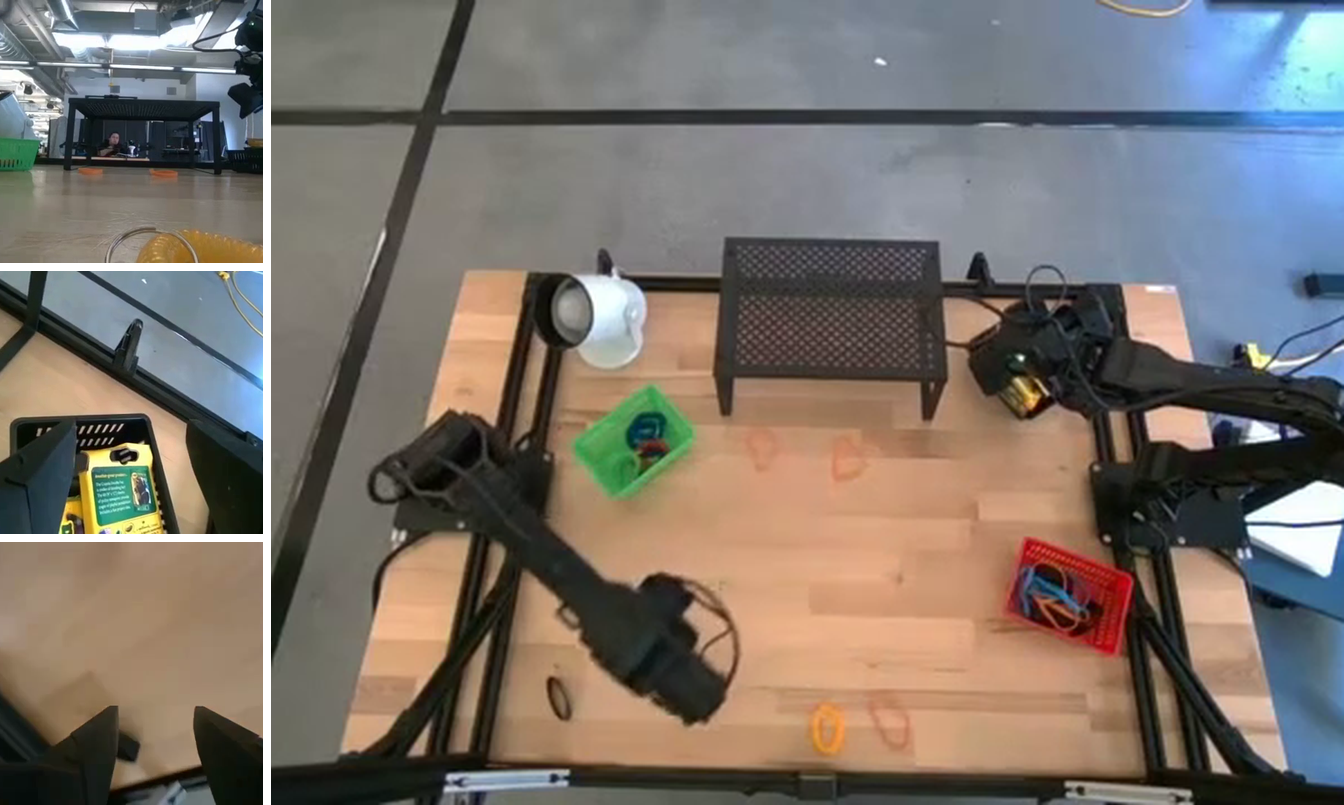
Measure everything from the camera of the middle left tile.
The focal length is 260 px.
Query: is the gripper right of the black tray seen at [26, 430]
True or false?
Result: true
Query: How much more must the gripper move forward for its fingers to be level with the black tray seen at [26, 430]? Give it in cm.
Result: That'd be 7 centimeters.
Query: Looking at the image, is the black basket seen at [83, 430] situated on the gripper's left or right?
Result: Going by the photo, left.
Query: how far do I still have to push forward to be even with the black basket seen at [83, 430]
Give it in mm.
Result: 93 millimeters or so.
